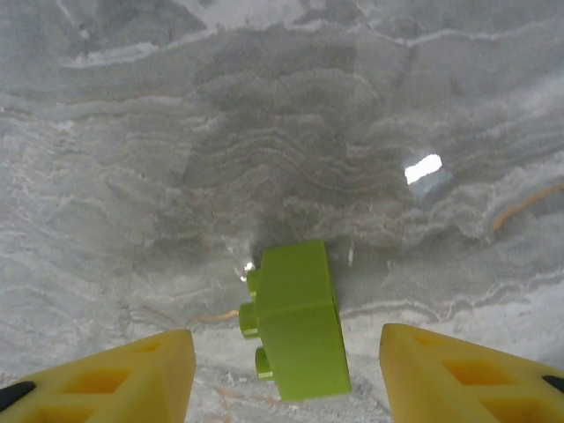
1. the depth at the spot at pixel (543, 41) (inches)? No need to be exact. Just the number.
3
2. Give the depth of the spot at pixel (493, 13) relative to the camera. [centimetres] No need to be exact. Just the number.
8
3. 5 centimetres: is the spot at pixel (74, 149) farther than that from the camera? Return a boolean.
true
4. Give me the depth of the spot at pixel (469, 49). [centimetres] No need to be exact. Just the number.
8
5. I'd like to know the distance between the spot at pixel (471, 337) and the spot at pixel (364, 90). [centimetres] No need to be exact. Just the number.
10
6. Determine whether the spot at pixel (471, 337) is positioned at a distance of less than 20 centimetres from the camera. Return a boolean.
true
